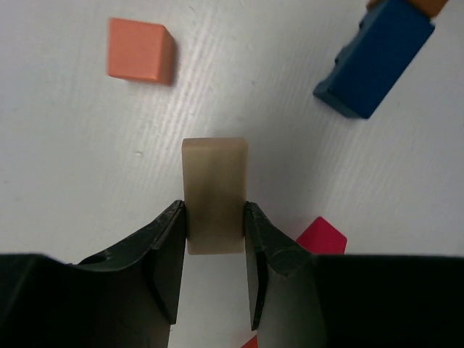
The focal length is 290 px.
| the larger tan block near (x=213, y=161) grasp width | 3 centimetres. |
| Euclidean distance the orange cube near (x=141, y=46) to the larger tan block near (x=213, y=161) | 8 centimetres. |
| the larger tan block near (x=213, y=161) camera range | 13 centimetres. |
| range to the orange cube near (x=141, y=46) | 15 centimetres. |
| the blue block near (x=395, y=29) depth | 15 centimetres. |
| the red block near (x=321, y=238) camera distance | 20 centimetres. |
